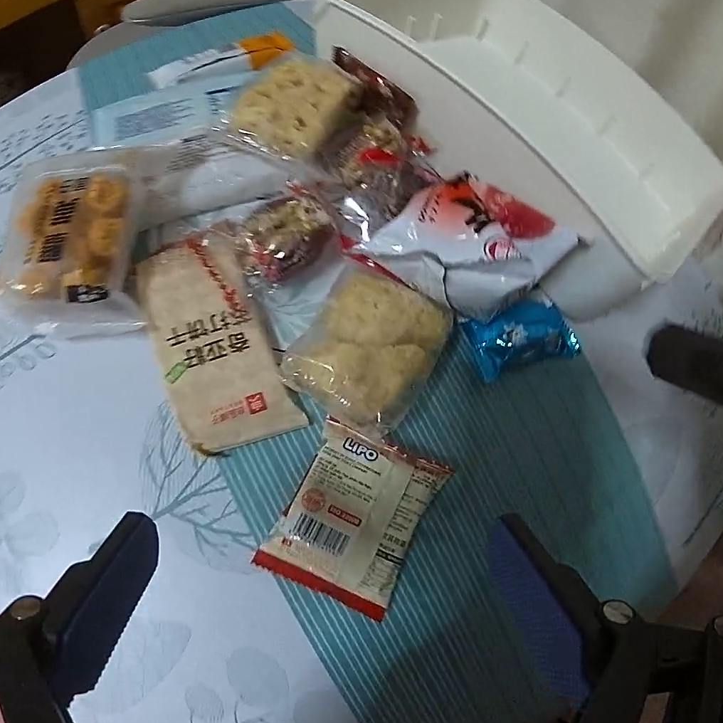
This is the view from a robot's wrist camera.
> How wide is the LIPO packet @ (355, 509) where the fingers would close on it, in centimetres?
6.0
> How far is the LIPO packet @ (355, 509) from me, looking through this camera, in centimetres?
20.4
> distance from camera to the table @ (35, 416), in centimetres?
21.6
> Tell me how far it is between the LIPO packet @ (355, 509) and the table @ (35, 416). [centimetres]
18.7
